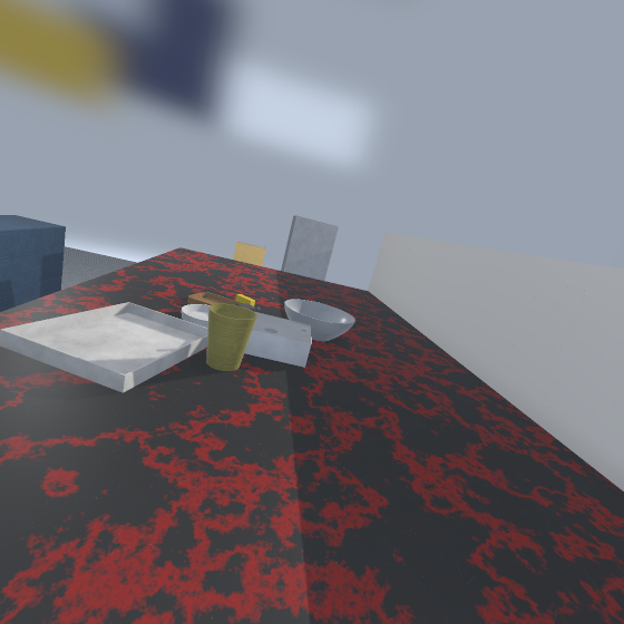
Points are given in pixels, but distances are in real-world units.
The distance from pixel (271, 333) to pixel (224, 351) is 12 cm.
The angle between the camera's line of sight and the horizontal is 14 degrees.
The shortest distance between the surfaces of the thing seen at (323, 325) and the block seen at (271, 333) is 1 cm.
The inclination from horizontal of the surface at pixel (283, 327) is 0 degrees.
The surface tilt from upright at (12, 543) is 90 degrees.
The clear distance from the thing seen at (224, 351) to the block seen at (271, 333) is 3 cm.
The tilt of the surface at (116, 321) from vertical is 88 degrees.
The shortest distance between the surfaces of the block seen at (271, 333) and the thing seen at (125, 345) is 3 cm.
